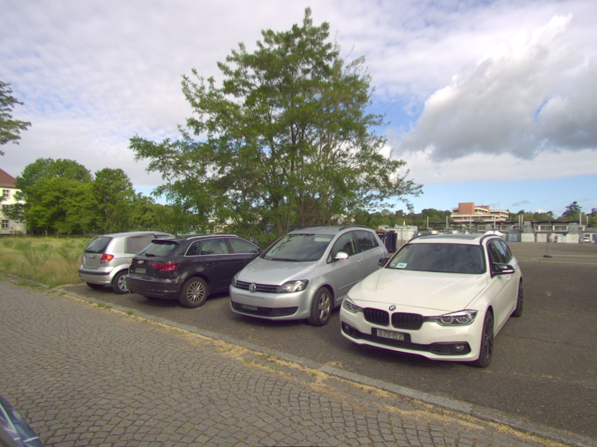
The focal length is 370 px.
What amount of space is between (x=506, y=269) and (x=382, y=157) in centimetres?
1393

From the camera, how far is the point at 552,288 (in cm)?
930

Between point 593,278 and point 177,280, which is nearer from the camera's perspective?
point 177,280

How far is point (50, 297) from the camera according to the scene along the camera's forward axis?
9.12 meters

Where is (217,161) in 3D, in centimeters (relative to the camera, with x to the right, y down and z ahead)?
(-301, -223, 1379)

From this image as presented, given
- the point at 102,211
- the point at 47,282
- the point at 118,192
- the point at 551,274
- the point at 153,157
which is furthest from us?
the point at 102,211

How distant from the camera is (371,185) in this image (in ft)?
55.3

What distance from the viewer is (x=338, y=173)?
13.6 metres

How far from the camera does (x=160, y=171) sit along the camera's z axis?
1443cm

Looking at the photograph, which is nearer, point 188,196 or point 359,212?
point 188,196

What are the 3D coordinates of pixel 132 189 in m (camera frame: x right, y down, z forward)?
(-27.66, -5.51, 61.81)

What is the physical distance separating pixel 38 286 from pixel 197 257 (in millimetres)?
6416

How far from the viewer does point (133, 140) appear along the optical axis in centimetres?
1321

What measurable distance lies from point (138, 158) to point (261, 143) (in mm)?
4548

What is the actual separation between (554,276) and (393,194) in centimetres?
717

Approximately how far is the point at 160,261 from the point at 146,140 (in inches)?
318

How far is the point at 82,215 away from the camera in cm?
6424

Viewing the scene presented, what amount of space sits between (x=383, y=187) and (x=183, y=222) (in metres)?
8.92

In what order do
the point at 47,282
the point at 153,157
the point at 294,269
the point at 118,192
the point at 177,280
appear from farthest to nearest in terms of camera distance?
1. the point at 118,192
2. the point at 153,157
3. the point at 47,282
4. the point at 177,280
5. the point at 294,269

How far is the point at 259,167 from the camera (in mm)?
11987

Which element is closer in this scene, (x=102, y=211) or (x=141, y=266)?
(x=141, y=266)

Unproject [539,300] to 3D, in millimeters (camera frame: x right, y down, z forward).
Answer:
(5749, 1781, 8916)

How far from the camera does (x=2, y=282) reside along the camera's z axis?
12132mm
